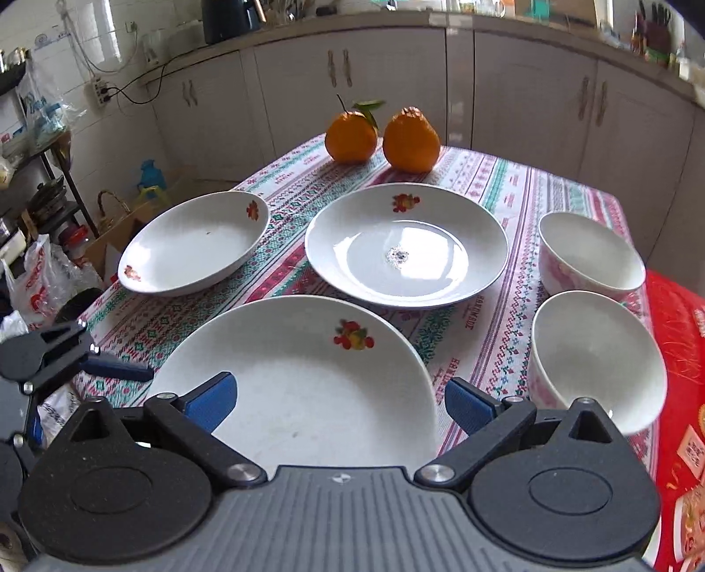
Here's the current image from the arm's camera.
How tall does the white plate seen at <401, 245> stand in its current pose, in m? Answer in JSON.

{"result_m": 0.029}

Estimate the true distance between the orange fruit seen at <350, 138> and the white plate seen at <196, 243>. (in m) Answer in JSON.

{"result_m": 0.263}

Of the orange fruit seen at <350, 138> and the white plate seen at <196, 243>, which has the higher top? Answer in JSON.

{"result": "orange fruit"}

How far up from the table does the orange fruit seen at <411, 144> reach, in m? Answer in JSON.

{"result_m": 0.085}

